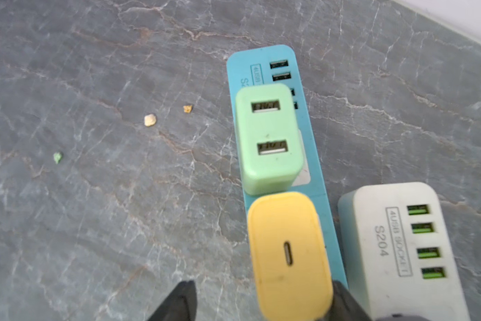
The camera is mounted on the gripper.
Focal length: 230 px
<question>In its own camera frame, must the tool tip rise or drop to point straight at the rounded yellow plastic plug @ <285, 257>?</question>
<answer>up</answer>
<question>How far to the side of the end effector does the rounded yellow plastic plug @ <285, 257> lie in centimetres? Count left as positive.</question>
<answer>-1.0</answer>
